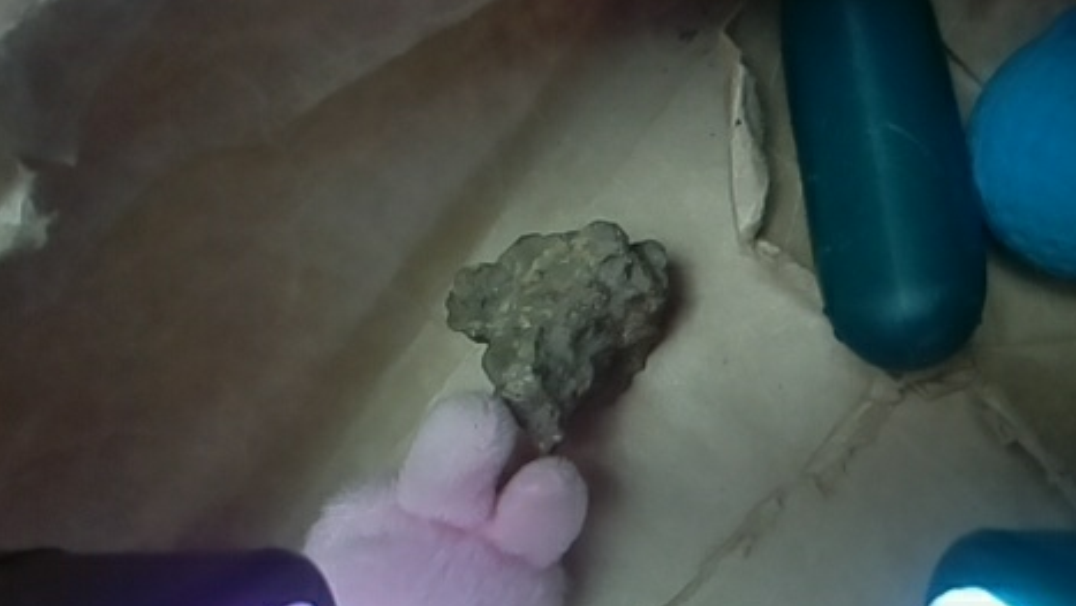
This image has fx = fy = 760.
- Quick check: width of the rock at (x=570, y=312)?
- roughly 3.6cm
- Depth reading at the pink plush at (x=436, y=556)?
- roughly 11.5cm
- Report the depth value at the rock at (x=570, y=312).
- roughly 11.9cm
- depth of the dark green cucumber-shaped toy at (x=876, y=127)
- roughly 11.5cm
